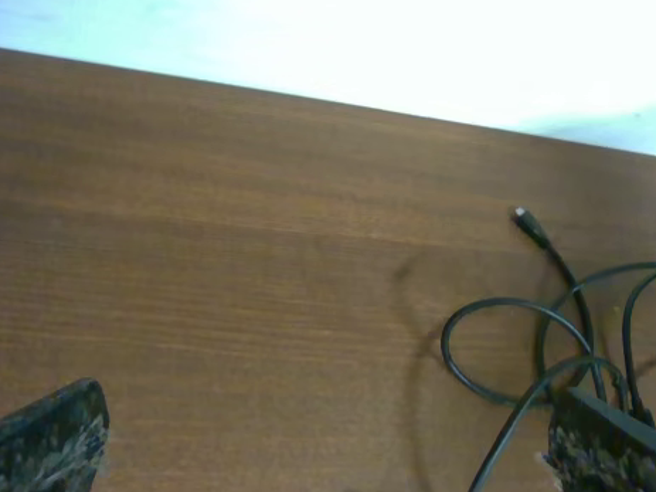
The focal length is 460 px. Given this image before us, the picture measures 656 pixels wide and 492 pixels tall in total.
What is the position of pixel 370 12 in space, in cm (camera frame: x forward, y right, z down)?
(36.7, 3.4, -18.8)

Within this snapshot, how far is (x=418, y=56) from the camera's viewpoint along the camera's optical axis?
0.41 meters

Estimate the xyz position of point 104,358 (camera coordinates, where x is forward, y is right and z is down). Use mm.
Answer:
(308, -149, 74)

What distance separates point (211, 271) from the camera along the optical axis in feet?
1.15

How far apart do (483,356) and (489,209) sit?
14.5 cm

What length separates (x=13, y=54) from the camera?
1.317 ft

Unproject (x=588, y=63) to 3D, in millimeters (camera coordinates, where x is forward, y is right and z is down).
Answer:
(409, 237, -166)

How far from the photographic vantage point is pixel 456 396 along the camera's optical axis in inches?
13.65

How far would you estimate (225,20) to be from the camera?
37.5 cm

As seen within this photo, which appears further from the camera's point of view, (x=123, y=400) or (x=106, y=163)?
(x=106, y=163)

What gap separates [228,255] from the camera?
359 mm

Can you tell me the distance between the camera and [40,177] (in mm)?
356

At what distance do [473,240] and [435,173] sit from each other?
75mm

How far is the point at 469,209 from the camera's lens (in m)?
0.43

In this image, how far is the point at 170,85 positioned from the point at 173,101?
1.9cm

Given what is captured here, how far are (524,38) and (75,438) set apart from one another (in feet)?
1.40

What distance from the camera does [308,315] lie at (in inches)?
13.82

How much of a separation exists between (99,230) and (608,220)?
474 millimetres

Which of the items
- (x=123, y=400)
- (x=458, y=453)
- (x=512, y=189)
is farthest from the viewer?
(x=512, y=189)

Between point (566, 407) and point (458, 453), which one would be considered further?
point (458, 453)

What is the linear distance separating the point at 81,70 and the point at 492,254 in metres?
0.40

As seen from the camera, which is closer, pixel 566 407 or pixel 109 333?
pixel 566 407

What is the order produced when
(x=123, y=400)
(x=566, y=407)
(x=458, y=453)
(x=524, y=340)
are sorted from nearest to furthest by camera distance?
(x=566, y=407) < (x=123, y=400) < (x=458, y=453) < (x=524, y=340)
